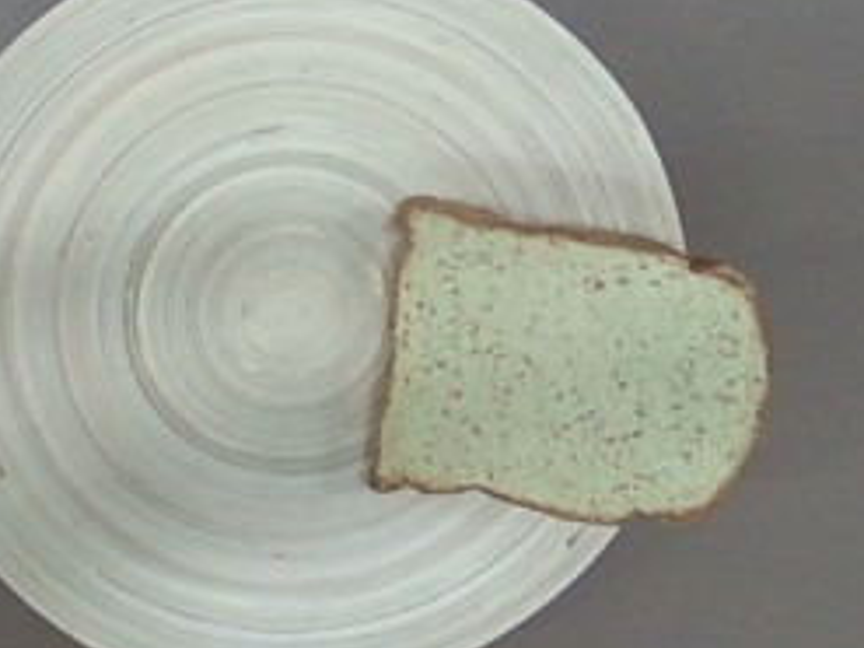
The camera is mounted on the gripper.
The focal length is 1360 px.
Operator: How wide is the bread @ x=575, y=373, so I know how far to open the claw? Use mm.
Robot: about 139 millimeters
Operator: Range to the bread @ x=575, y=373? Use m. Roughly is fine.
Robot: about 0.51 meters
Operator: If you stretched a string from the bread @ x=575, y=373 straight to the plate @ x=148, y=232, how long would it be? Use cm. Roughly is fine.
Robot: about 17 centimeters
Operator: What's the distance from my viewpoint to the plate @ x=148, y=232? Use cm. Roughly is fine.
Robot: about 53 centimeters
